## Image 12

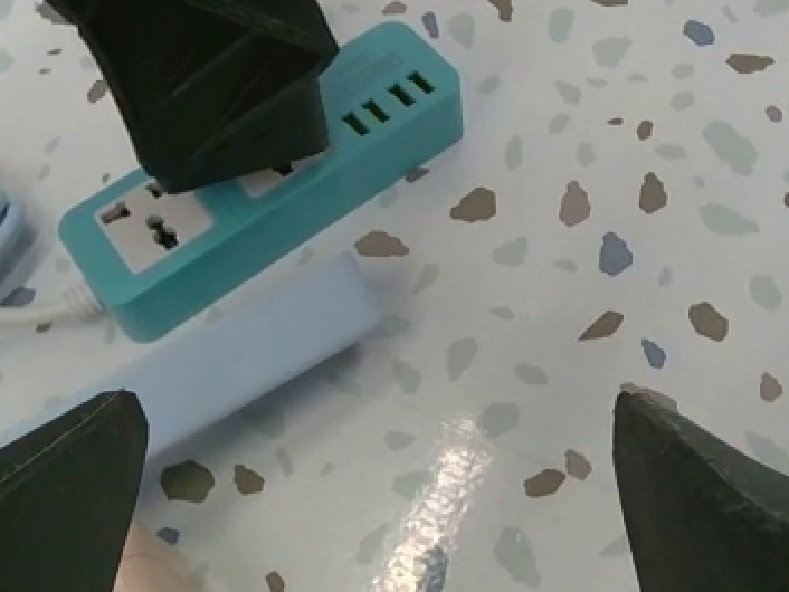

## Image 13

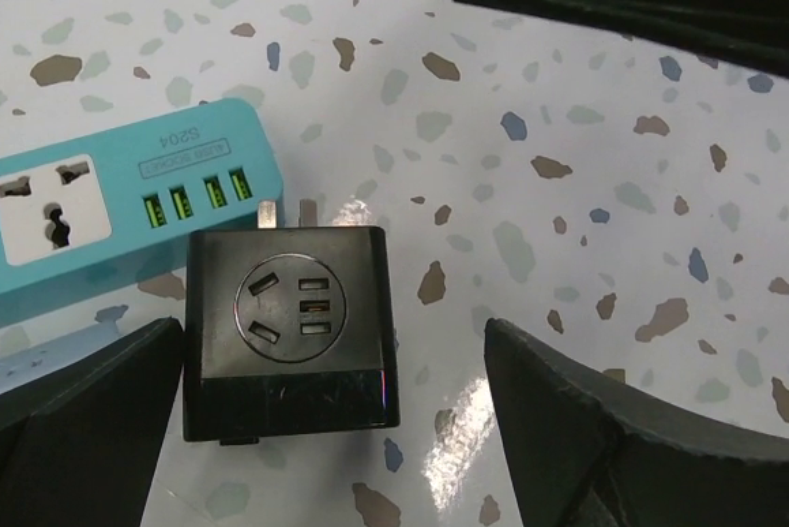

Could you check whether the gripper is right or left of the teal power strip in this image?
Right.
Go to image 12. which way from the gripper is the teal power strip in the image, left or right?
Left.
